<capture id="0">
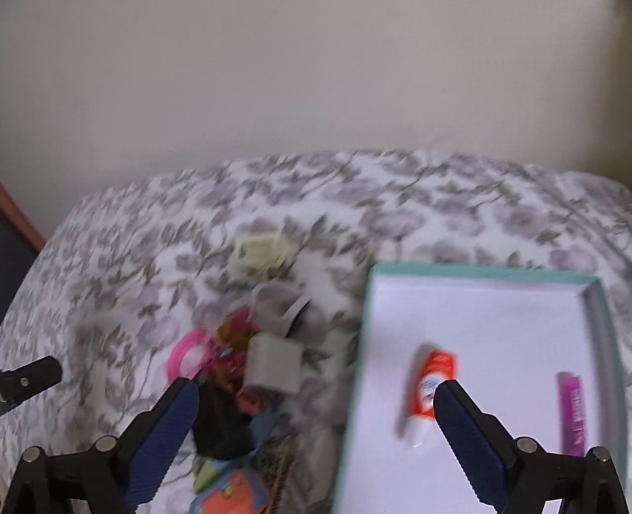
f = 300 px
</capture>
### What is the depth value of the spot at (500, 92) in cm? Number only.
31.2

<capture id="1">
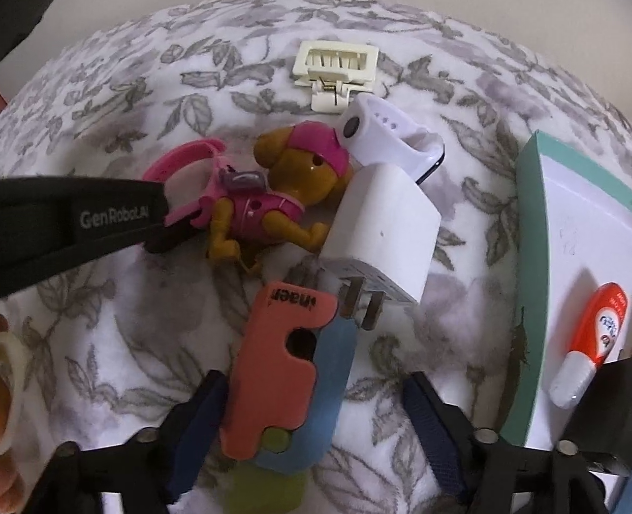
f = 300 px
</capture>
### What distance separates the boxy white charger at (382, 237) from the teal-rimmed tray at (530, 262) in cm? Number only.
8.0

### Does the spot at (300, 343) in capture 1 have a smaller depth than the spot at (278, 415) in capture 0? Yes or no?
yes

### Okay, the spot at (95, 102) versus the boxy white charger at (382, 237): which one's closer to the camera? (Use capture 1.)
boxy white charger at (382, 237)

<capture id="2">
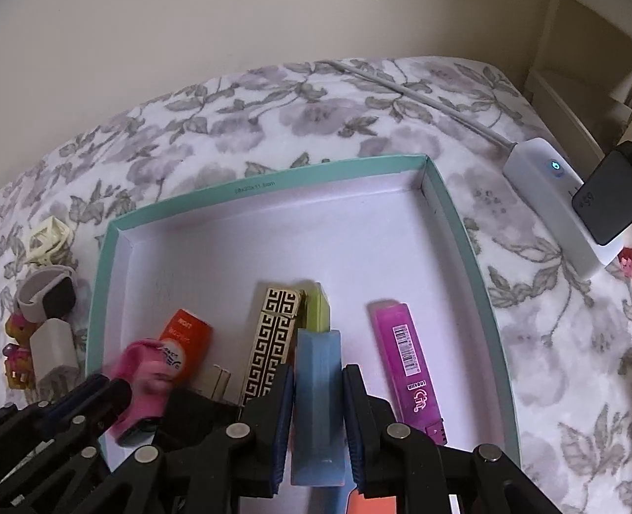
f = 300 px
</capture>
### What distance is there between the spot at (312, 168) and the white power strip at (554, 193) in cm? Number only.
17.6

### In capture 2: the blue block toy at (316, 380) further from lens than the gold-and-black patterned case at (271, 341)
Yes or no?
no

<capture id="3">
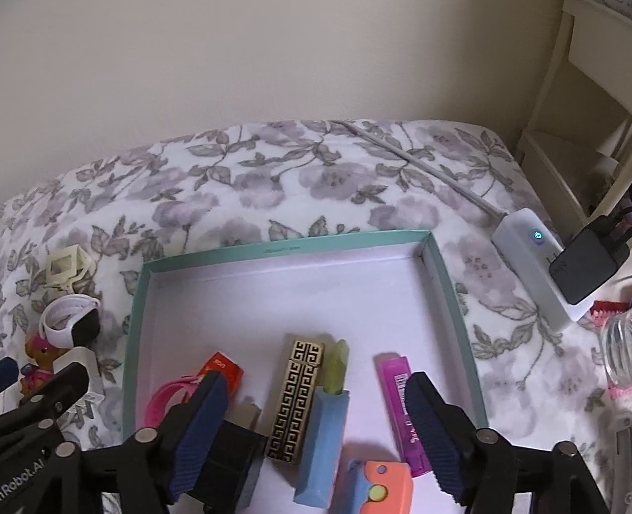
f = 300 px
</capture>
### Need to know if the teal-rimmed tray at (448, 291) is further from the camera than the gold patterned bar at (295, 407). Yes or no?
yes

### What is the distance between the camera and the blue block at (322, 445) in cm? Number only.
13.1

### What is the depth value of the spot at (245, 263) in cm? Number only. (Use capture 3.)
23.3

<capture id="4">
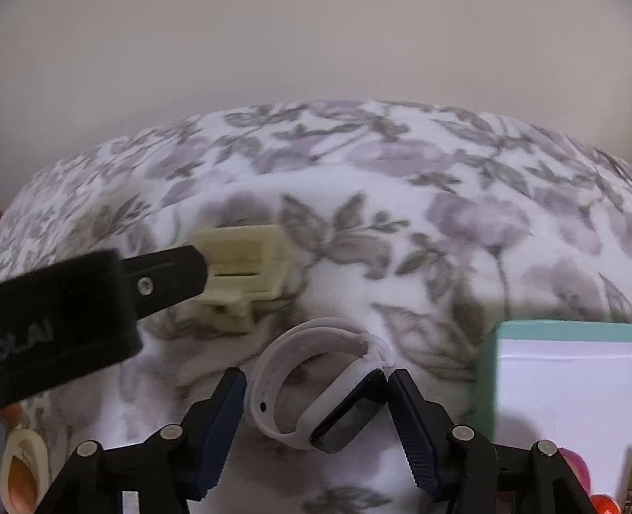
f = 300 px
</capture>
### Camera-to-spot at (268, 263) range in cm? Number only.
14.2

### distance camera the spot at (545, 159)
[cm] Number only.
19.4

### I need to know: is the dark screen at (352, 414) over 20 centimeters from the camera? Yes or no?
no

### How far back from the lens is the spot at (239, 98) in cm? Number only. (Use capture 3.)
35.6

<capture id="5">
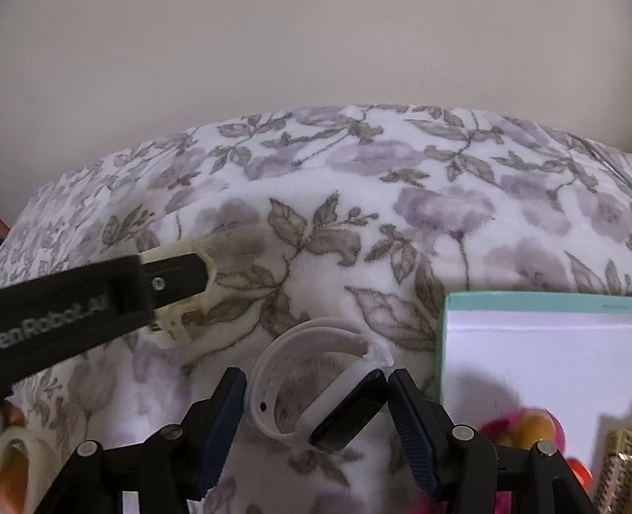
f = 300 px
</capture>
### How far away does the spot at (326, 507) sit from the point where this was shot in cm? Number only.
10.6

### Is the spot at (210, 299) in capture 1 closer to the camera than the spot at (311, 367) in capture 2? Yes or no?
no

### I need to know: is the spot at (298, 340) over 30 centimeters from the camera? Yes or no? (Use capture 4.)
no

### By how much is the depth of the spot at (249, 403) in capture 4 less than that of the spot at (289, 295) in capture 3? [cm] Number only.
11.4

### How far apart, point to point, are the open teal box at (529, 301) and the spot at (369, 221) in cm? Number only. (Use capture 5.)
11.1

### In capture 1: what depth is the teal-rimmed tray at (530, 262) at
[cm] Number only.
11.6

